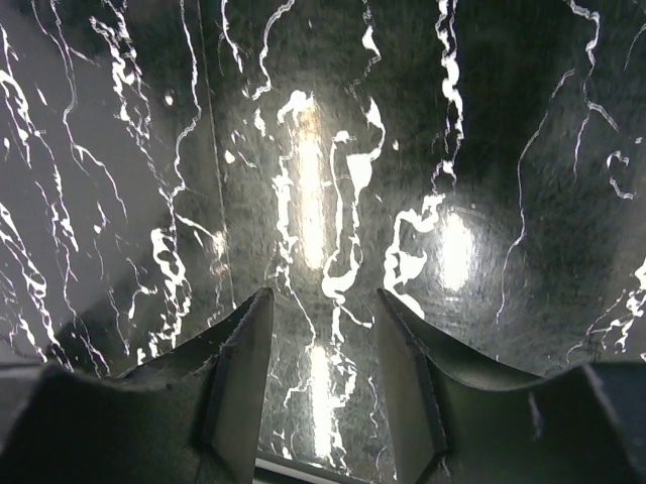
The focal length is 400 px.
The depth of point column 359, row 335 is 0.259 metres.
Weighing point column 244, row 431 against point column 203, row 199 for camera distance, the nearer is point column 244, row 431.
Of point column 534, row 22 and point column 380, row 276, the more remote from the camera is point column 380, row 276.
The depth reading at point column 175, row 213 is 0.266 metres.
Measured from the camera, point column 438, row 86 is 0.185 metres away.
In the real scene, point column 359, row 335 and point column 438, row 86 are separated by 0.156 metres, point to point.
